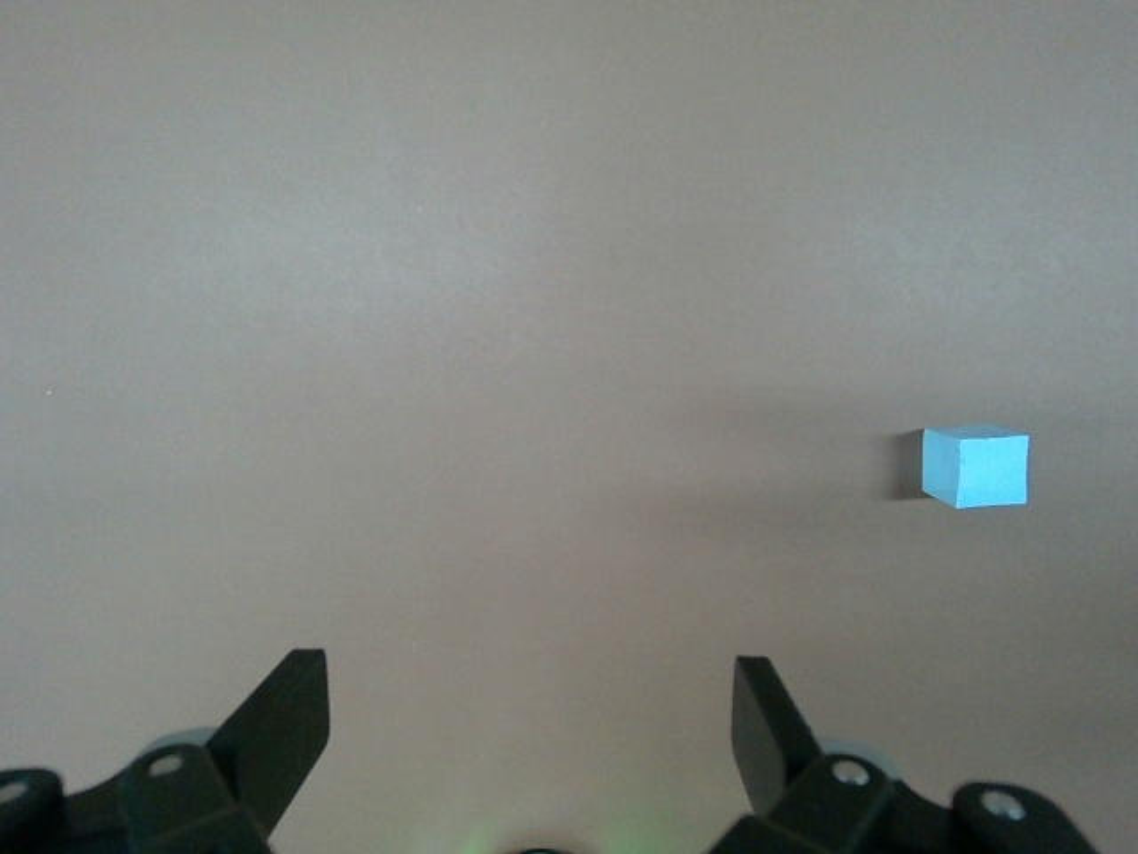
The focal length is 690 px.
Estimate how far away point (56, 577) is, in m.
0.666
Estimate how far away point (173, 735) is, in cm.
68.8
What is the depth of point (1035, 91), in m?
0.586
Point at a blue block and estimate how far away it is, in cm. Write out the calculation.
Location: (973, 467)
Edge pixels: (976, 426), (976, 506)
Span in the image = 506 − 426 = 80 px
Physical span ≈ 7.1 cm
Distance = focal length × physical span / span in the image = 690 × 7.1 / 80 = 61.2 cm
